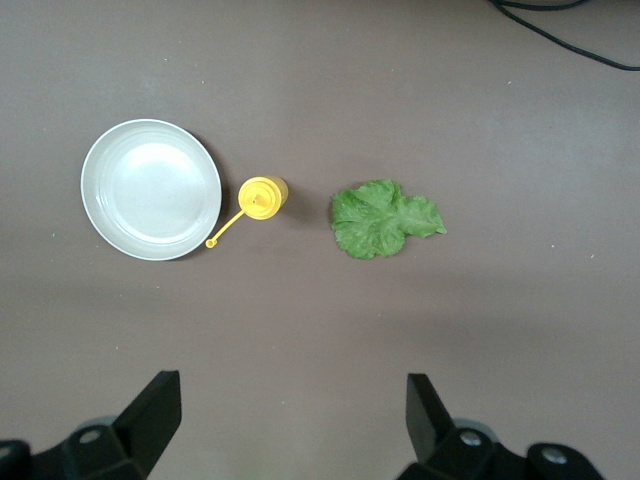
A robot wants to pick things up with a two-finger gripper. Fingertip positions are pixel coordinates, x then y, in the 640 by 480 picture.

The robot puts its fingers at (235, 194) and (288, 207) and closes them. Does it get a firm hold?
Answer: Yes

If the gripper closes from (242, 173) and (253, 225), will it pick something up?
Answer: Yes

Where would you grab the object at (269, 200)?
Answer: [[254, 171], [264, 223]]

